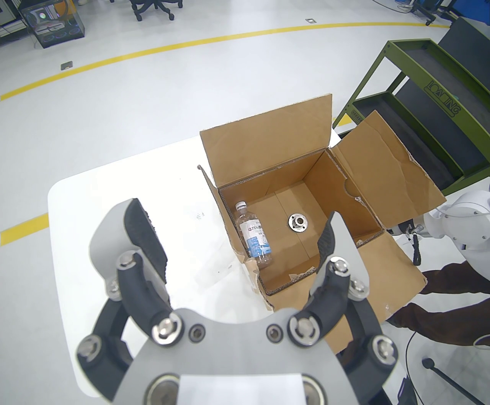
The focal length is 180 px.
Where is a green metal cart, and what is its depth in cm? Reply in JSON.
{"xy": [417, 70], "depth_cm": 64.8}
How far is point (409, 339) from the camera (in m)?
0.962
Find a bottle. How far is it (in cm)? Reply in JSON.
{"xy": [254, 238], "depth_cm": 45.0}
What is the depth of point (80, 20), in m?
1.717
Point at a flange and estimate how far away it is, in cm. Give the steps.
Position in the image: (297, 223)
Edges: (288, 223), (307, 223)
Size in pixels = 307 - 288 = 19 px
Physical size ≈ 5.9 cm
Depth = focal length × physical size / size in pixels = 180 × 5.9 / 19 = 55.9 cm
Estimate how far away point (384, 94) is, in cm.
106.7
